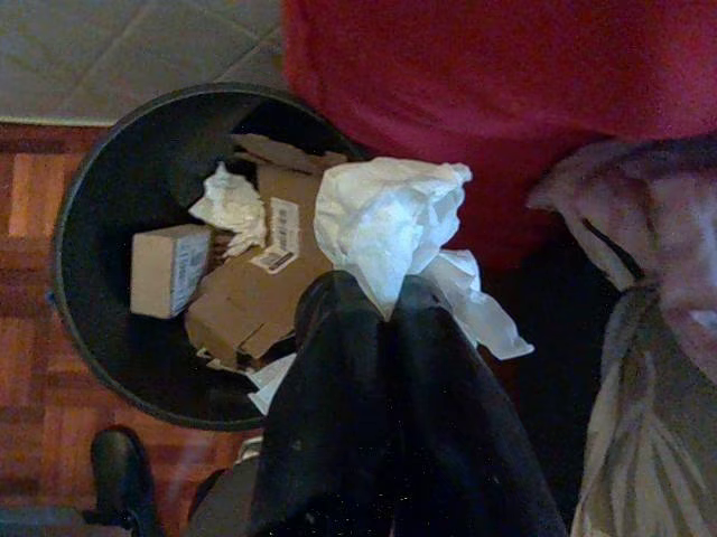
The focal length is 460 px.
| the round black bin at (x=85, y=213) depth estimate | 39.5 centimetres. |
| the crumpled white tissue at (x=387, y=218) depth from viewpoint | 8.0 centimetres. |
| camera-nearest of pixel (x=704, y=467) and the small box at (x=167, y=270) | Pixel (x=704, y=467). |
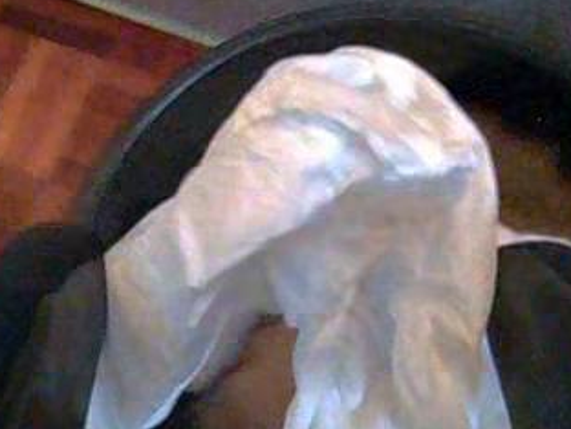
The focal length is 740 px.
| the crumpled white tissue at (x=323, y=246) depth estimate | 9.8 centimetres. |
| pixel (x=57, y=290) depth from viewpoint | 7.5 centimetres. |
| camera-nearest of pixel (x=134, y=19) and pixel (x=557, y=356) | Pixel (x=557, y=356). |
